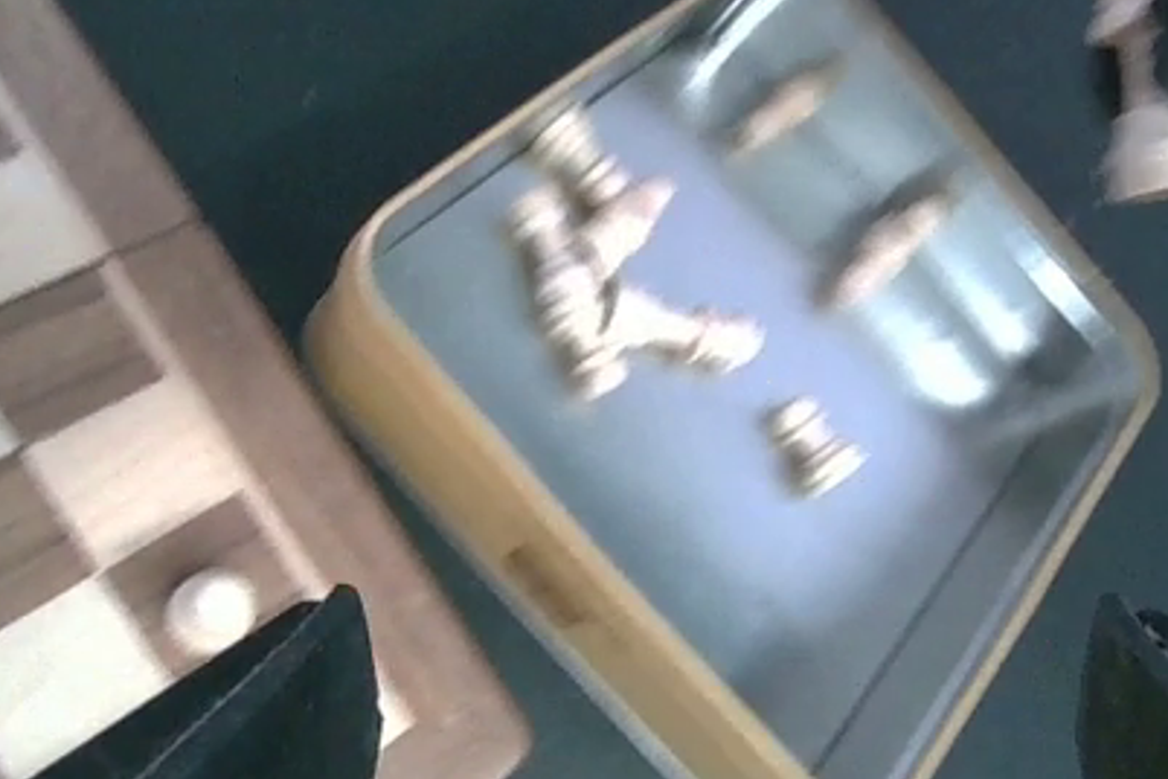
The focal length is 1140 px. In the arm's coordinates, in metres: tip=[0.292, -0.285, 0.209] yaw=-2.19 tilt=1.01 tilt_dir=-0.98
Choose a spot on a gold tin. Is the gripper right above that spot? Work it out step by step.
Gold tin: at (660, 733)
Where the gripper would land: (303, 770)
Offset right in the image: about 0.082 m
Offset up in the image: about 0.011 m
Image right, in the arm's axes = (cos(yaw), sin(yaw)) = (cos(-2.19), sin(-2.19)) = (-0.580, -0.814)
Image up, in the arm's axes = (-sin(yaw), cos(yaw)) = (0.814, -0.580)
Move = offset right * image right + offset up * image up = 0.082 * (-0.580, -0.814) + 0.011 * (0.814, -0.580) = (-0.039, -0.073) m
Target = tip + move = (0.292, -0.285) + (-0.039, -0.073) = (0.253, -0.358) m
Distance to move = sqrt((-0.039)^2 + (-0.073)^2) = 0.083 m
Lined up (within 0.02 m)? 0.083 >= 0.02, so no
